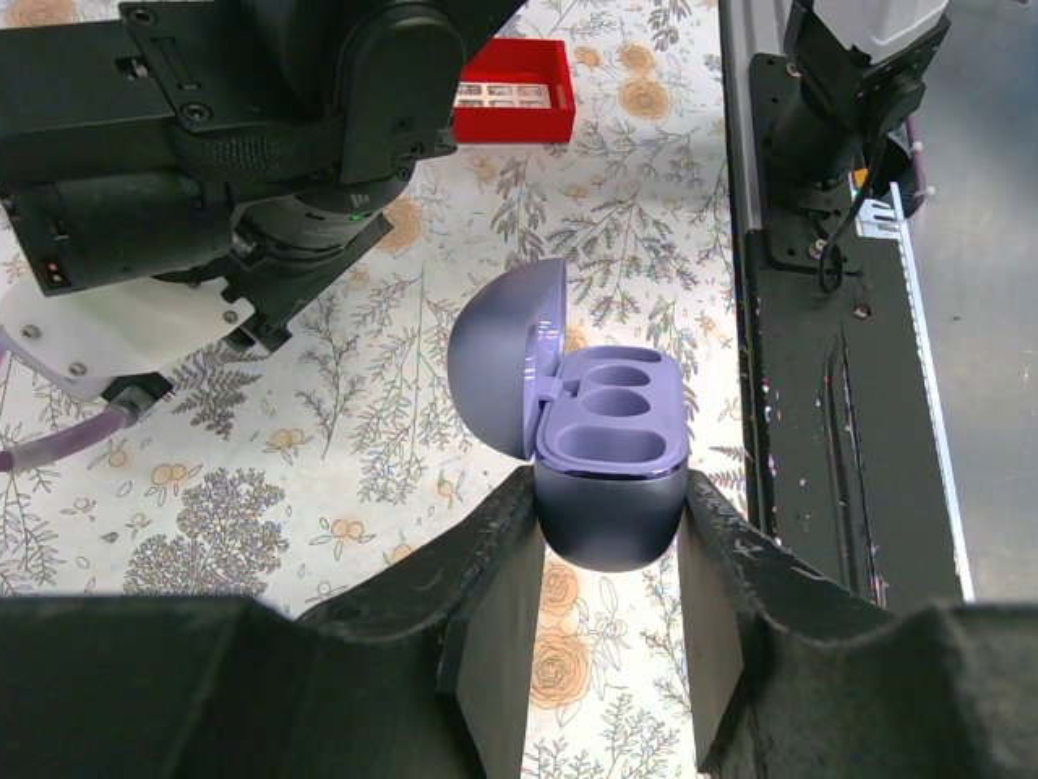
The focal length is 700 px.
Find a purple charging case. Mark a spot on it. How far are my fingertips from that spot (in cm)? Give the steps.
Where the fingertips would meet: at (609, 485), depth ≈ 14.9 cm
Purple charging case: at (579, 413), depth ≈ 12.7 cm
Forward = object depth - fingertip depth = 12.7 - 14.9 = -2.2 cm
Right of the fingertips ≈ -0.5 cm
Down from the fingertips ≈ -1.6 cm
Total distance = sqrt(forward^2 + right^2 + down^2) = sqrt((-2.2)^2 + (-0.5)^2 + (-1.6)^2) = 2.8 cm
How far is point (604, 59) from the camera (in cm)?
53.6
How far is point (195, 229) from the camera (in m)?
0.21
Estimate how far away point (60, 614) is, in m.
0.03
